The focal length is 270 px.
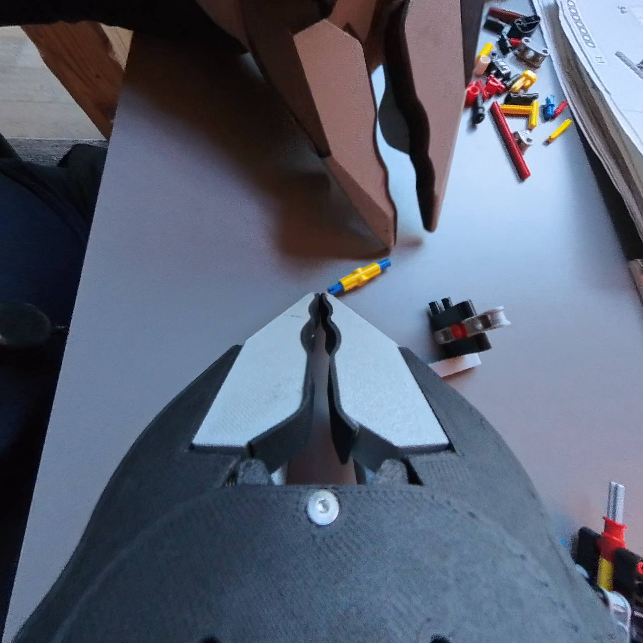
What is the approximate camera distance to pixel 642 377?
154 mm

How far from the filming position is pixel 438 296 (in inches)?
6.30

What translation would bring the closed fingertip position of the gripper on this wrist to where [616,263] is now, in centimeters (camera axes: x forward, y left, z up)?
(1.8, -18.7, 2.3)

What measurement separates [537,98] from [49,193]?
43.7cm

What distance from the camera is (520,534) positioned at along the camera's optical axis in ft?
0.163

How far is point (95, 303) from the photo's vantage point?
0.148 meters

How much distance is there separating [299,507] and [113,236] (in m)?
0.181

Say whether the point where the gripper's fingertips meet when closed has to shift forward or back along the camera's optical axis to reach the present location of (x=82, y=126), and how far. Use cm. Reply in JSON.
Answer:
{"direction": "forward", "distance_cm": 84.1}

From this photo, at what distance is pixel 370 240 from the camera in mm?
166

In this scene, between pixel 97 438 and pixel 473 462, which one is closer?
pixel 473 462

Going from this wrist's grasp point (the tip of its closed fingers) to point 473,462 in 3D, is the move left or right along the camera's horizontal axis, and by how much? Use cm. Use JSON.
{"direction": "right", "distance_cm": 3.5}

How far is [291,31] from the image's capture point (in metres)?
0.099

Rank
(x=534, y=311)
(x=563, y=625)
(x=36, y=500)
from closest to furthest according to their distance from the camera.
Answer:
(x=563, y=625) < (x=36, y=500) < (x=534, y=311)

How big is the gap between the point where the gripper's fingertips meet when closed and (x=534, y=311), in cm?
12.7

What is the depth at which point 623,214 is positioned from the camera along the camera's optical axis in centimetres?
17.9

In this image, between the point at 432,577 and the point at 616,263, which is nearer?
the point at 432,577

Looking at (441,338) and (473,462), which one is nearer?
(473,462)

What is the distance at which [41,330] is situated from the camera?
0.174 metres

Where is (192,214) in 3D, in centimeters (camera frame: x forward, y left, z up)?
(16.4, 7.9, 6.5)

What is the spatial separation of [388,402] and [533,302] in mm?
143

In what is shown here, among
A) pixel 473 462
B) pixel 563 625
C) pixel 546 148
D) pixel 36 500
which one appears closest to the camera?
pixel 563 625

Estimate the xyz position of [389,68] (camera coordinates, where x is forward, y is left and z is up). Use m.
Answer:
(0.121, -0.031, 0.114)

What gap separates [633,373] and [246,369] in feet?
0.701

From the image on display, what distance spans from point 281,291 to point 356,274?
0.044m

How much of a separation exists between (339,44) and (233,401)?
5.33 inches

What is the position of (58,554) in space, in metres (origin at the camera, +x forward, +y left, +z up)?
(0.120, 0.117, -0.104)

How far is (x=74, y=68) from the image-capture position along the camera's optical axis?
68.9 centimetres
